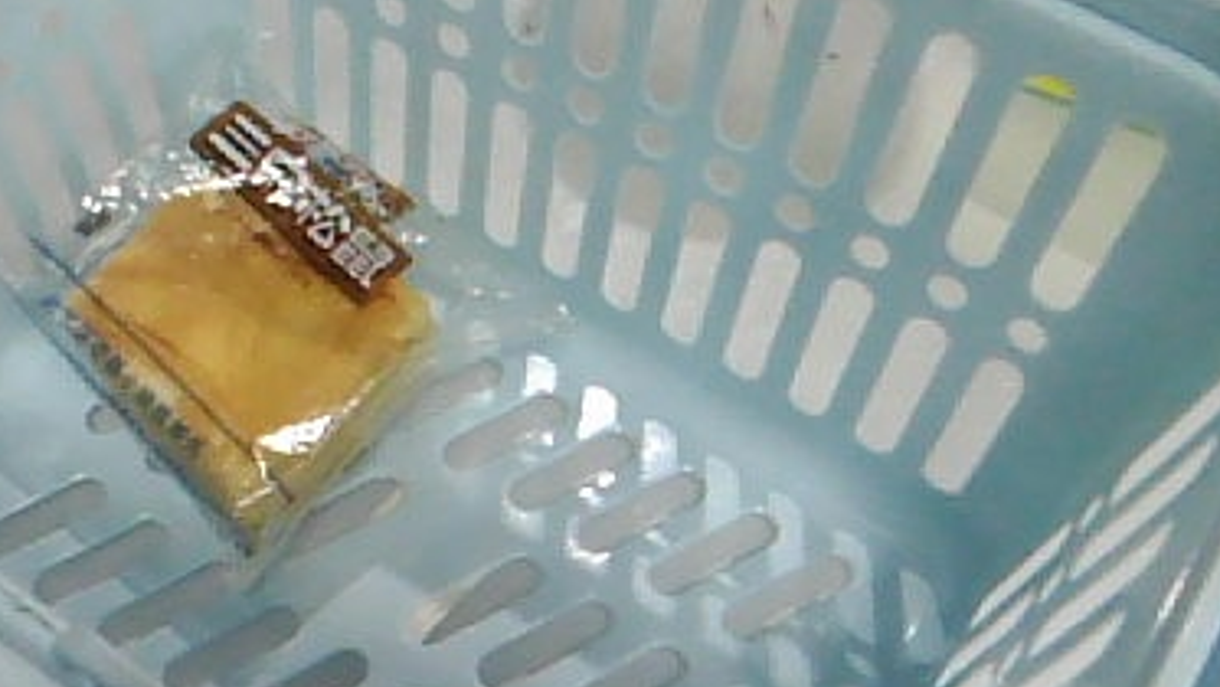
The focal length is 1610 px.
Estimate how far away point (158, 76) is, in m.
0.445
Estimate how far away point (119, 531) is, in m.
0.432
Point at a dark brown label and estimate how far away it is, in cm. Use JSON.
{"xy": [325, 201], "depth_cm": 40.7}
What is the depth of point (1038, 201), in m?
0.327
